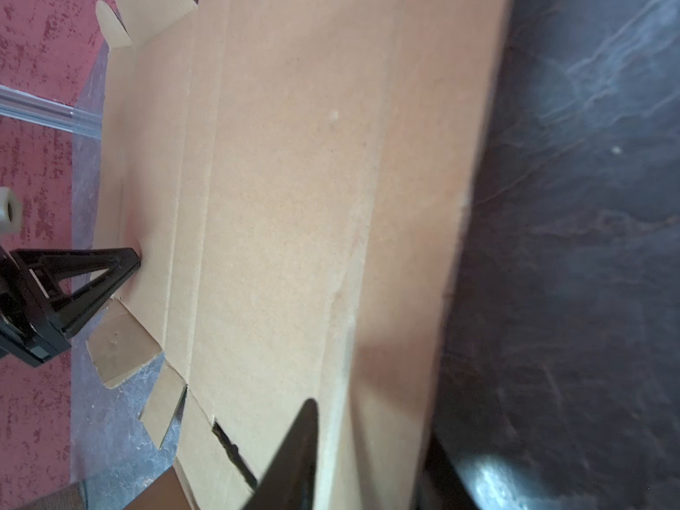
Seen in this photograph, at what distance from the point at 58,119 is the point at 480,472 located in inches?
33.82

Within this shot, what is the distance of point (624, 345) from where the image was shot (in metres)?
0.07

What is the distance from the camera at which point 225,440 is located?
7.23 inches

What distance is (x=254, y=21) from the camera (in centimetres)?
16.0

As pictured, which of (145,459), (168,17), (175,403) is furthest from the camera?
(145,459)

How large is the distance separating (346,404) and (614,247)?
9.5cm

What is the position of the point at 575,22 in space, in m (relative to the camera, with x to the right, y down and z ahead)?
(0.067, -0.062, 0.078)

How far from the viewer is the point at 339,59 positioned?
11.4cm

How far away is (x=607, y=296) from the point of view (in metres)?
0.07

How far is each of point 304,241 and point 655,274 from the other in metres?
0.11

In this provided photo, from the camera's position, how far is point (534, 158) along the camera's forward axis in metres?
0.09

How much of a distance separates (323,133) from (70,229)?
2.379 ft

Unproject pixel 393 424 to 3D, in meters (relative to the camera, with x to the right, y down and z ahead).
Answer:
(0.017, 0.050, 0.093)

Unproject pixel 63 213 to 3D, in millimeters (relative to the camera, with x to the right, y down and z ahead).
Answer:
(-547, -79, 609)

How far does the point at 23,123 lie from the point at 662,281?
2.932 ft

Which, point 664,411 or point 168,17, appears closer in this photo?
point 664,411

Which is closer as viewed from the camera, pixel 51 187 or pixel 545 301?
pixel 545 301

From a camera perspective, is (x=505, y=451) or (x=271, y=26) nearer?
(x=505, y=451)

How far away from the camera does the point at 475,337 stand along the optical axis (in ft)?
0.31

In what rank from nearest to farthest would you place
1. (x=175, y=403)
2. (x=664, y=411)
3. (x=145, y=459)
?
(x=664, y=411), (x=175, y=403), (x=145, y=459)

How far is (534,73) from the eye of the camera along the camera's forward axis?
0.09 m

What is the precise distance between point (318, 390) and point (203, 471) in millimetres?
134

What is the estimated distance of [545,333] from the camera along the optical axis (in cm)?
8.3
